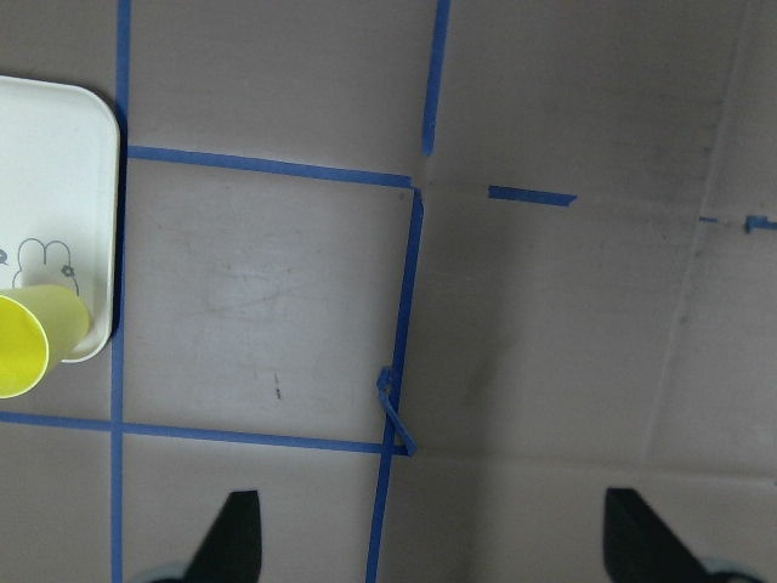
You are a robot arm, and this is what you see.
Right or left: which way to slide the gripper toward the cup seen at (x=44, y=318)? -> left
How far does the arm still need to advance before the fingertips are even with the cup seen at (x=44, y=318)? In cm, please. Just the number. -> 24.1
